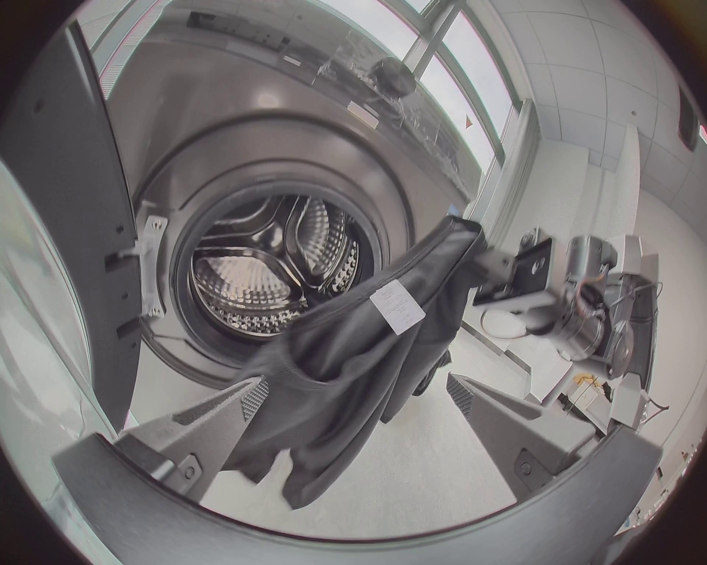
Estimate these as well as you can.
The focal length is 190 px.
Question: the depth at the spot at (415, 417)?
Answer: roughly 69.2 centimetres

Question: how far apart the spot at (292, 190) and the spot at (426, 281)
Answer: roughly 17.4 centimetres

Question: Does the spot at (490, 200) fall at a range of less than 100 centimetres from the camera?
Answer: no

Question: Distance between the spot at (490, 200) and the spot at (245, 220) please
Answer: roughly 216.5 centimetres

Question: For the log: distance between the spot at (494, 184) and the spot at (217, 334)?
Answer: roughly 243.2 centimetres

